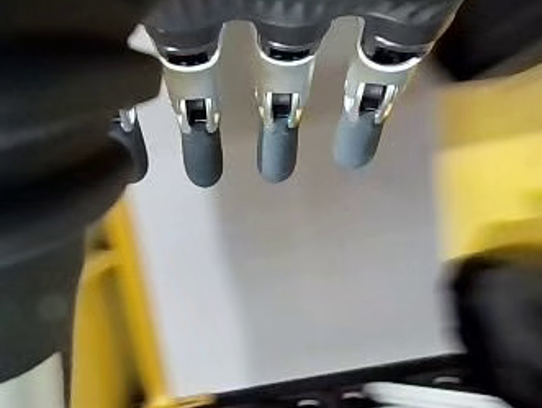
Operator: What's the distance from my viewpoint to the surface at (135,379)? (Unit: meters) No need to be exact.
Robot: 0.58 meters
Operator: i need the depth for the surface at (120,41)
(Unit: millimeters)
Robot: 64 millimeters
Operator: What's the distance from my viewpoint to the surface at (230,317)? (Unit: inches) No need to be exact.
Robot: 26 inches
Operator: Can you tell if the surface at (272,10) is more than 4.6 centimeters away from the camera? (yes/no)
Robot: Yes
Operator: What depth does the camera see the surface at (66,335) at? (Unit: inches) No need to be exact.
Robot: 3 inches
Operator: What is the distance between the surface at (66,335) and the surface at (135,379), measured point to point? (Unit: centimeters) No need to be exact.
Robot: 56 centimeters
